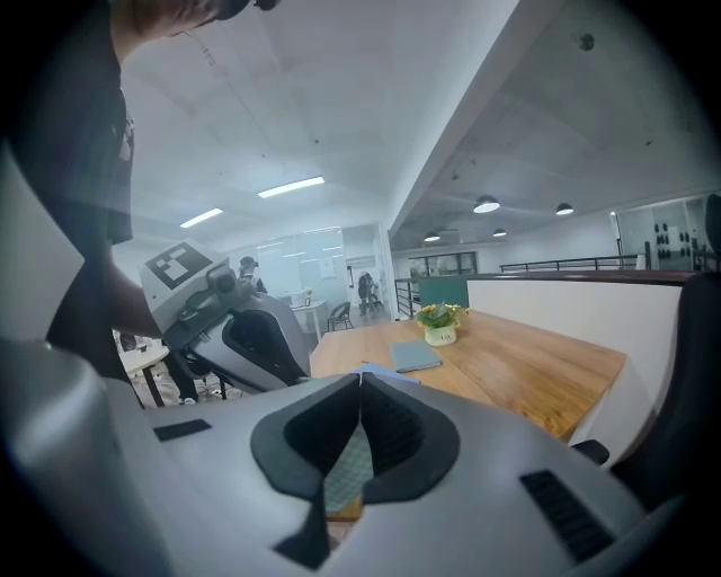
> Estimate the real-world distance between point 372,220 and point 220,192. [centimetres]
Best guess: 324.5 centimetres.
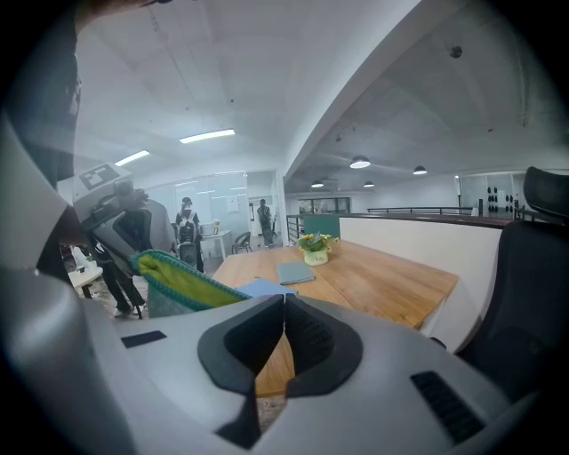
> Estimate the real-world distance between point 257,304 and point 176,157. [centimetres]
Best guess: 461.6 centimetres.
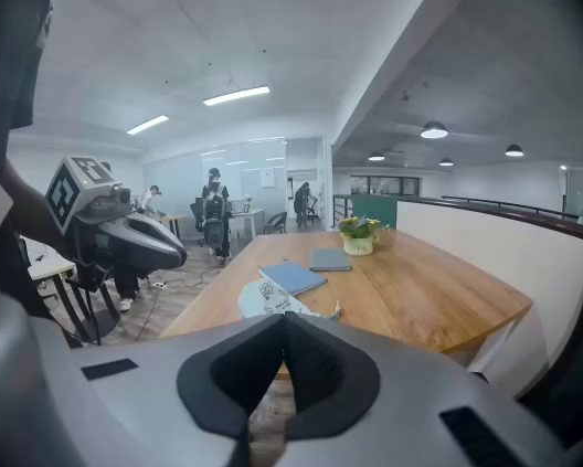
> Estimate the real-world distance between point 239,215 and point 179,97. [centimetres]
Best guess: 278.3 centimetres.
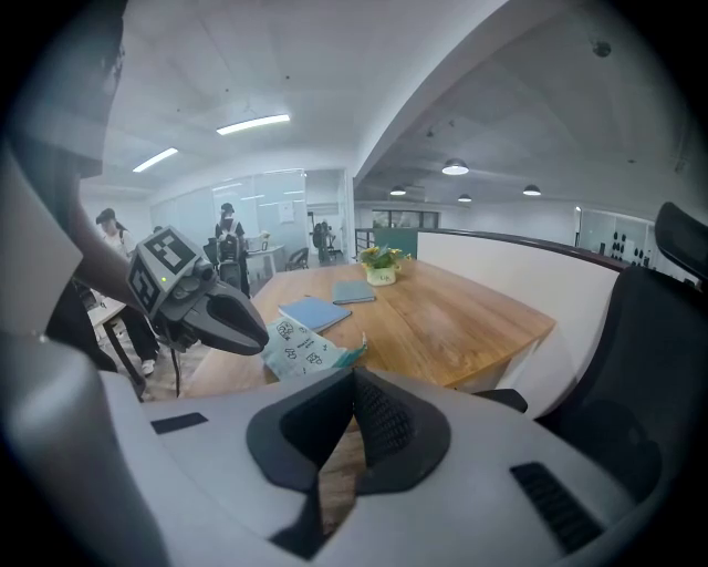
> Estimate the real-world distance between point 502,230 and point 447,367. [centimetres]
Best guess: 587.6 centimetres.
